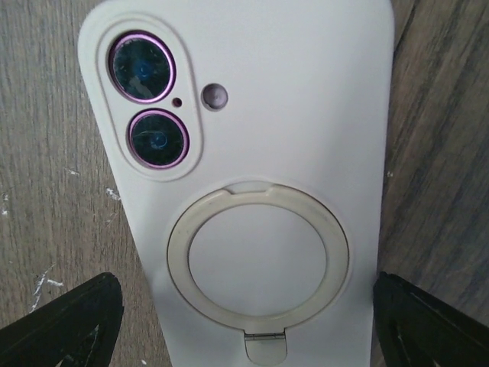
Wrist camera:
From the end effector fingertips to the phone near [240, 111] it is 5.6 cm.
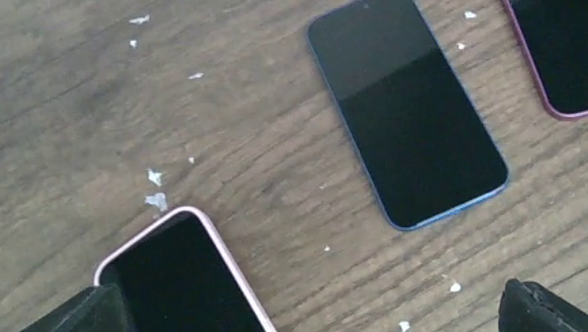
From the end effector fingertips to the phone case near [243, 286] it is 20.4 cm.
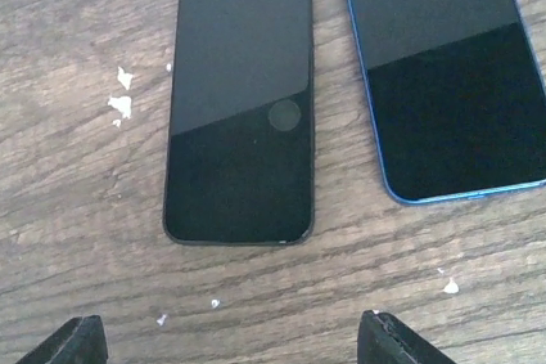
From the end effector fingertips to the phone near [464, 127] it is 16.3 cm.
